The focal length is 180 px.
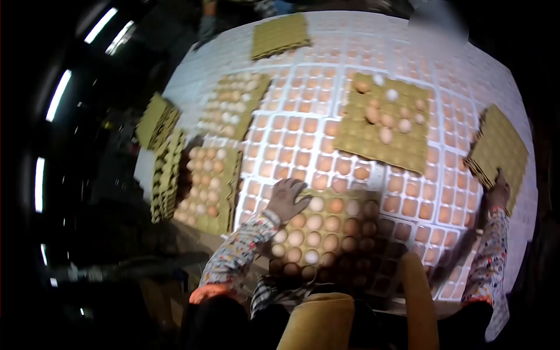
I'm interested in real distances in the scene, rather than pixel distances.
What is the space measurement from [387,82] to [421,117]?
0.503 ft

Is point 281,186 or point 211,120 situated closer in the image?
point 281,186

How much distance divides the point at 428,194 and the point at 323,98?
1.532 ft

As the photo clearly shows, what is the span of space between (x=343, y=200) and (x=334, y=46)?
0.629 m

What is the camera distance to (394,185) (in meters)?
0.496

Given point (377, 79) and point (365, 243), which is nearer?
point (365, 243)

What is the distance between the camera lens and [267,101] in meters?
0.632

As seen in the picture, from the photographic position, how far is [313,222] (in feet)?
1.516

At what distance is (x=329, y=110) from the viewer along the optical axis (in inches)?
21.52

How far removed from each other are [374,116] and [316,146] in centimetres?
19.6

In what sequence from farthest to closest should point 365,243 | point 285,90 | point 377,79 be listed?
point 285,90 > point 377,79 > point 365,243

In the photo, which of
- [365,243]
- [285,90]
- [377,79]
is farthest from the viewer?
[285,90]

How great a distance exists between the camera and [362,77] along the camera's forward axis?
1.595 feet

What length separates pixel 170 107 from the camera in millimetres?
738

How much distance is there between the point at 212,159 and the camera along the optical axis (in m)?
0.558

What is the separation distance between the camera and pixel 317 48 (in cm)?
60.6

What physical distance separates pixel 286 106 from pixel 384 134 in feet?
1.131

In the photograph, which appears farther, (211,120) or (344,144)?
(211,120)

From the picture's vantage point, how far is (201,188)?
544mm

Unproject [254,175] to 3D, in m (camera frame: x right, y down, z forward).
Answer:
(-0.129, -0.007, 0.590)

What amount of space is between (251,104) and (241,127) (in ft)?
0.314

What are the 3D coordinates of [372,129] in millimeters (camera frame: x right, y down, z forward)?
(225, -138, 461)

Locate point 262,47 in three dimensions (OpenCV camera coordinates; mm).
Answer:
(-135, -577, 632)
